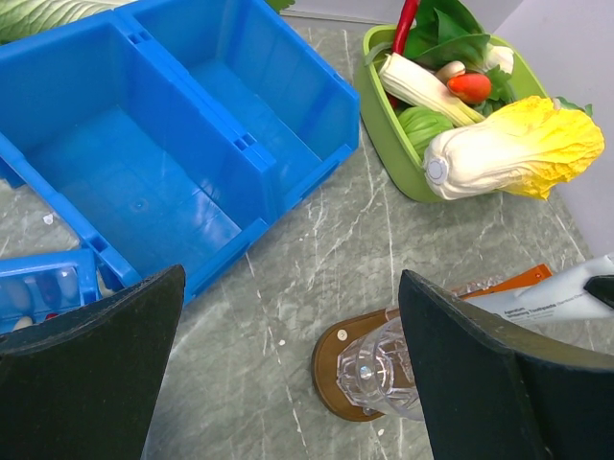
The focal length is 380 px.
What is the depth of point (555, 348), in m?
0.075
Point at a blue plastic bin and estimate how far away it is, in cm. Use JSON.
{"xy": [171, 124], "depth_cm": 37.5}
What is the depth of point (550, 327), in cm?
54.6
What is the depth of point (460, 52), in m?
0.534
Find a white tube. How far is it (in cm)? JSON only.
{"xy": [559, 299], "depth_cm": 27.3}
